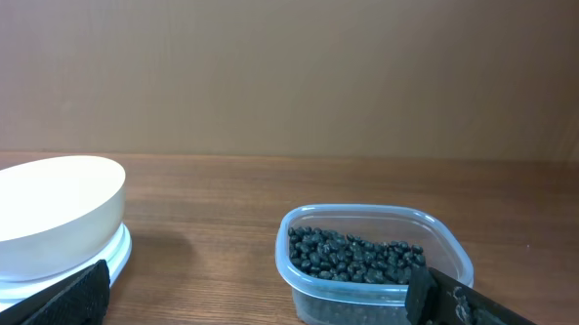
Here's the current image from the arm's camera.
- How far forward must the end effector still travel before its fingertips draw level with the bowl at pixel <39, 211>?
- 24.6 cm
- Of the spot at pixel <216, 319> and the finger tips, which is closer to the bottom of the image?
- the spot at pixel <216, 319>
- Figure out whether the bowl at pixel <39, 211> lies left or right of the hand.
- left
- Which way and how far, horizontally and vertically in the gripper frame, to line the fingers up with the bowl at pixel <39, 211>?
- 27.1 cm left, then 13.6 cm down
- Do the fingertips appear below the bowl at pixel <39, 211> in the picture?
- yes
